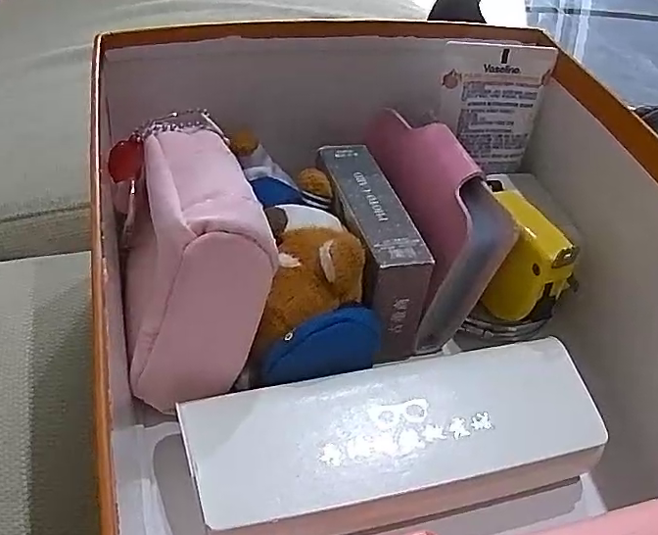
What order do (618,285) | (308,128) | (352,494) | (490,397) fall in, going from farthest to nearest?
(308,128) → (618,285) → (490,397) → (352,494)

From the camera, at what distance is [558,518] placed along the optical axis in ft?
0.871

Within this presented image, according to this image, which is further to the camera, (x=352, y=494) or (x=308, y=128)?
(x=308, y=128)

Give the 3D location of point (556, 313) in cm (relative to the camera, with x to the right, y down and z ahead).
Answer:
(11.4, 2.0, 35.6)

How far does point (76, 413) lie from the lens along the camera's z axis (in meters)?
0.289

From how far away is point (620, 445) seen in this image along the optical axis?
29.5 cm

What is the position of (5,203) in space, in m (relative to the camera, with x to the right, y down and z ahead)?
(-0.193, -0.044, 0.414)

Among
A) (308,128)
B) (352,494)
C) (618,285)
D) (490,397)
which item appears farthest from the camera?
(308,128)

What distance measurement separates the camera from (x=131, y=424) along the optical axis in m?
0.268

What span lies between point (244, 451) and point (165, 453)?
42 millimetres

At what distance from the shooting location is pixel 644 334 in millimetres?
293

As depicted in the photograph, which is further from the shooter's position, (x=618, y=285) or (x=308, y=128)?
(x=308, y=128)

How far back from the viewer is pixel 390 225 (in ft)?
1.007

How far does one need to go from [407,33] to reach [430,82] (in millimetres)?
29

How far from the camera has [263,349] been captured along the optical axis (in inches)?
11.01

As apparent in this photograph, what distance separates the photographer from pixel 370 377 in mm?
274

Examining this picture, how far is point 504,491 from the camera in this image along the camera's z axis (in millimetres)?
264

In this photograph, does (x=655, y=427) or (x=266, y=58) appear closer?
(x=655, y=427)

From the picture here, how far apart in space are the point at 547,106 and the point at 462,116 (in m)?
0.045

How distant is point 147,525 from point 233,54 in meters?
0.205

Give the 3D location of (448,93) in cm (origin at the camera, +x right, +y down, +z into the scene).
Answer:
(5.8, -8.4, 34.5)

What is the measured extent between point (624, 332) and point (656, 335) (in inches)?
0.88

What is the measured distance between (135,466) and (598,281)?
21.9cm
